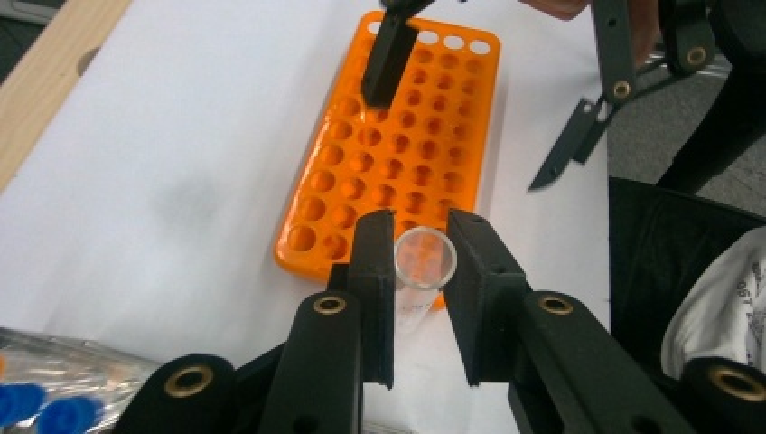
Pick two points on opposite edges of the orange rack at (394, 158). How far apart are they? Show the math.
Real size ≈ 12.5 cm
Edge pixels: (319, 126), (477, 184)
Size in the image = √((477 − 319)² + (184 − 126)²) = 168 px
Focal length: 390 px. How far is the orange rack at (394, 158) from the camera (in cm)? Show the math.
Distance = focal length × real size / size in the image = 390 × 12.5 / 168 = 29.0 cm
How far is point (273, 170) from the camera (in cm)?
33.8
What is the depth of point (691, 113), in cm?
119.0
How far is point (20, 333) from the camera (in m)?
0.215
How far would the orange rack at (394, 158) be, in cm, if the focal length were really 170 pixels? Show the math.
Distance = focal length × real size / size in the image = 170 × 12.5 / 168 = 12.6 cm
